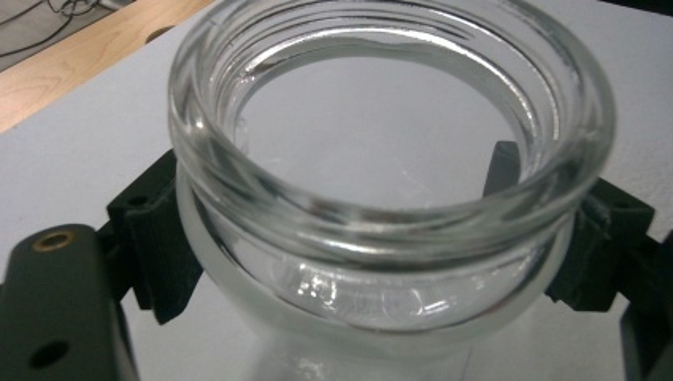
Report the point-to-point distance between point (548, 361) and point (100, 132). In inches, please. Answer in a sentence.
They're about 11.1 in apart.
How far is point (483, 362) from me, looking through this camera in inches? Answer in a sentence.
The depth is 5.9 in.
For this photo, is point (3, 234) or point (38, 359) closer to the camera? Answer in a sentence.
It looks like point (38, 359) is nearer.
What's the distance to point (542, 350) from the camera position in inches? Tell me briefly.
6.1 in, roughly.
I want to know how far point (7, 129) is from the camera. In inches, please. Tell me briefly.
Looks like 8.7 in.
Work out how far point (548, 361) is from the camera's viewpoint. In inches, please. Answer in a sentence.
I'd estimate 6.0 in.
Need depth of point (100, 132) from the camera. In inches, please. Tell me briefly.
8.8 in, roughly.
